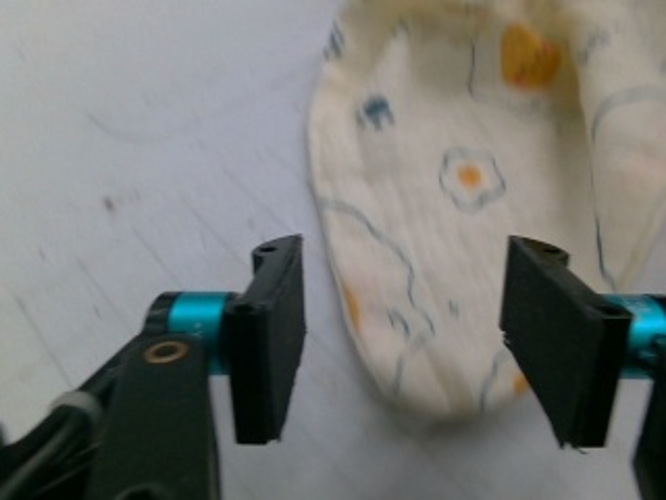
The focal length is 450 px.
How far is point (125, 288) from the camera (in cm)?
14.5
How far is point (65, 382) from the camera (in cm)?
12.7
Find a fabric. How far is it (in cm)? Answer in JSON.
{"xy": [517, 117], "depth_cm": 20.1}
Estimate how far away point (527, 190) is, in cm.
17.7
